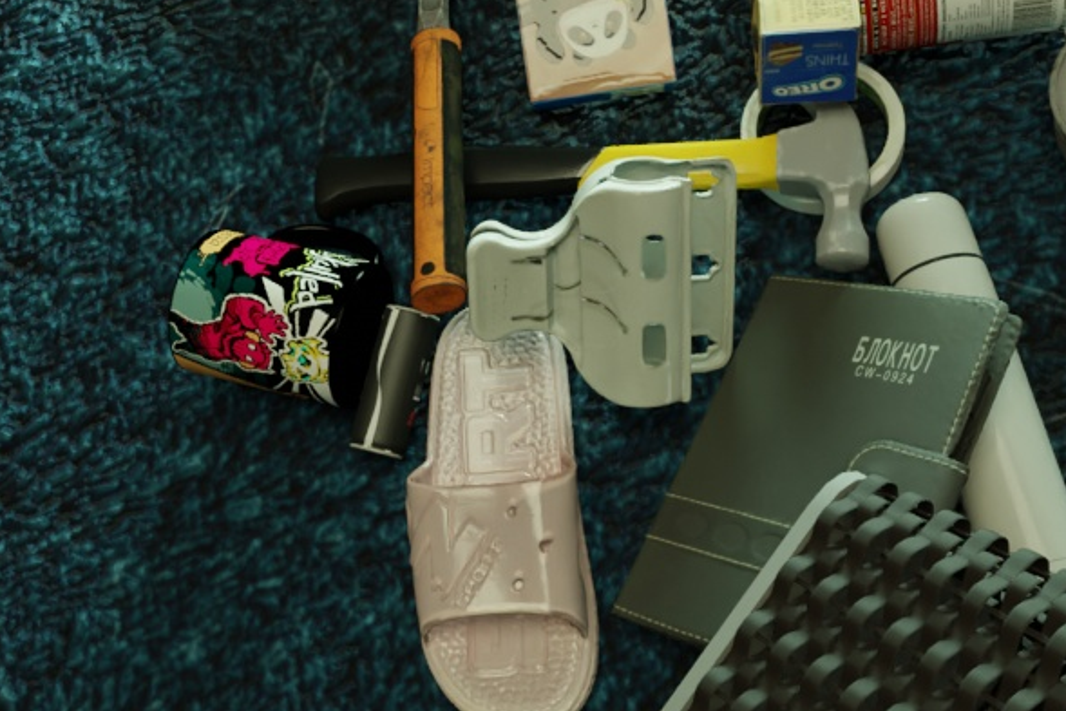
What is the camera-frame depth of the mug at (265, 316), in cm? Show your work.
Edge pixels: (170, 302), (392, 302)
Real size parallel to the image plane ~ 12.5 cm
Apparent size = 392 - 170 = 222 px
Focal length ~ 1660 px
Distance = focal length * real size / apparent size = 1660 * 12.5 / 222 = 93.5 cm
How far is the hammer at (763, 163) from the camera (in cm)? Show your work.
Edge pixels: (319, 170), (866, 233)
Real size parallel to the image plane ~ 31.4 cm
Apparent size = sqrt((866 - 319)**2 + (233 - 170)**2) = 551 px
Distance = focal length * real size / apparent size = 1660 * 31.4 / 551 = 94.6 cm
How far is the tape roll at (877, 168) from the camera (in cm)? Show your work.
Edge pixels: (741, 137), (900, 99)
Real size parallel to the image plane ~ 9.4 cm
Apparent size = sqrt((900 - 741)**2 + (137 - 99)**2) = 163 px
Distance = focal length * real size / apparent size = 1660 * 9.4 / 163 = 95.7 cm
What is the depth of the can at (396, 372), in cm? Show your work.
Edge pixels: (416, 309), (375, 454)
Real size parallel to the image plane ~ 8.3 cm
Apparent size = sqrt((416 - 375)**2 + (454 - 309)**2) = 151 px
Distance = focal length * real size / apparent size = 1660 * 8.3 / 151 = 91.2 cm
